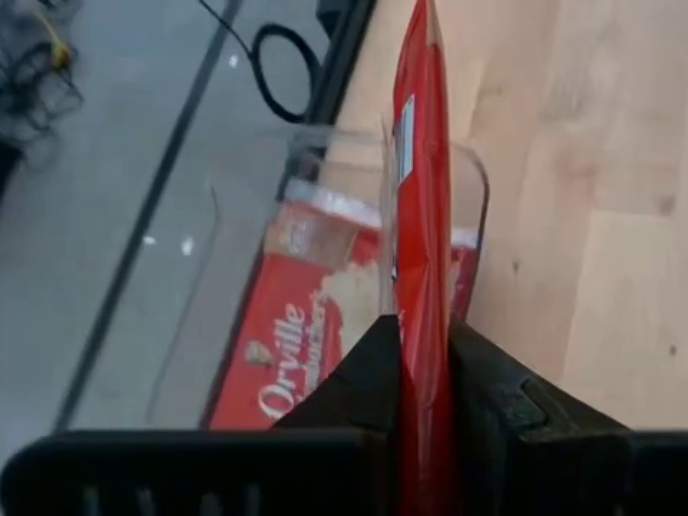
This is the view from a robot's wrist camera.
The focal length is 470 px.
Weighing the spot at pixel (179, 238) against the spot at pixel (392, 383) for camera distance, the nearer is the spot at pixel (392, 383).
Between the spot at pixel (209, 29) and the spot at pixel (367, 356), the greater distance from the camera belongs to the spot at pixel (209, 29).
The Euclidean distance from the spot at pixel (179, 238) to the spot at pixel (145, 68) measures 0.83 metres.
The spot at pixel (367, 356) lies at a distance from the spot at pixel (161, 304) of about 1.53 metres.
